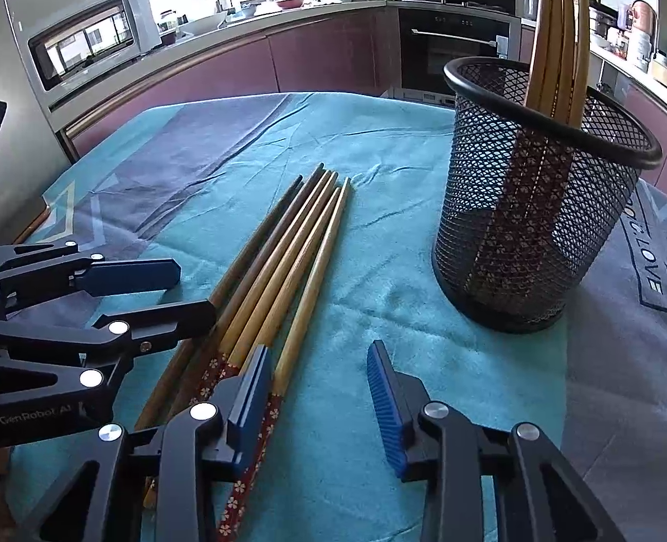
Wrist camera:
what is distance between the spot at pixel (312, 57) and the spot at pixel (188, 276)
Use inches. 50 in
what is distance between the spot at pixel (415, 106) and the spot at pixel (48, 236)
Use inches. 15 in
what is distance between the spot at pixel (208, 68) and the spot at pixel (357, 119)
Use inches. 26 in
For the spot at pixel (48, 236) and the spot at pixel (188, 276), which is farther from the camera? the spot at pixel (48, 236)
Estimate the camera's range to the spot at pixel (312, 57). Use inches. 42 in
